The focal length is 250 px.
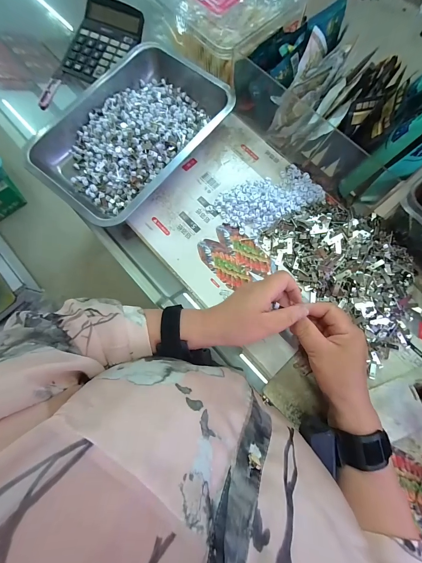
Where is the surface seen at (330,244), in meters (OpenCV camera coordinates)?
(0.168, -0.052, 0.359)

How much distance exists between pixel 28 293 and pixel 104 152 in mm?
1143

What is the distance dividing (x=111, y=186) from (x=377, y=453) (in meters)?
0.48

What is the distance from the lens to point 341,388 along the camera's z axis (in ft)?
0.91

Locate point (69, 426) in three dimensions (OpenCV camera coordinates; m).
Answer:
(-0.087, 0.089, 0.157)

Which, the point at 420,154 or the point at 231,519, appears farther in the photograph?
the point at 420,154

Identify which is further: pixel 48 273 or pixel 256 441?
pixel 48 273

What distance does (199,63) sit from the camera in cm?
44.1

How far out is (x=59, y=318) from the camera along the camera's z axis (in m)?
0.26

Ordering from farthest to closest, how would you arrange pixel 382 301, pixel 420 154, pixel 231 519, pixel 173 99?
pixel 173 99 > pixel 382 301 > pixel 420 154 > pixel 231 519

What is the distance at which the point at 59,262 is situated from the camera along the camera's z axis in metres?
1.59

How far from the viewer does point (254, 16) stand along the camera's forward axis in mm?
403

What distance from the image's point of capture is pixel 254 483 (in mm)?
198

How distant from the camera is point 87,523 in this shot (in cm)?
12.9

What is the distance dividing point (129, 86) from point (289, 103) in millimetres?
283

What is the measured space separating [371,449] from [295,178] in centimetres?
37.1

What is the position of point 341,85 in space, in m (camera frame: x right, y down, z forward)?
(0.178, -0.266, 0.347)

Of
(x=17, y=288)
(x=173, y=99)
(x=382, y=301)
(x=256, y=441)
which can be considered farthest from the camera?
(x=17, y=288)

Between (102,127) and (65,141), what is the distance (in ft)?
0.24

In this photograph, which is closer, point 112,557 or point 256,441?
point 112,557

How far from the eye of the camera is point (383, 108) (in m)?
0.32

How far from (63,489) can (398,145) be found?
1.358 feet

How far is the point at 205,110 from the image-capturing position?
0.44 metres
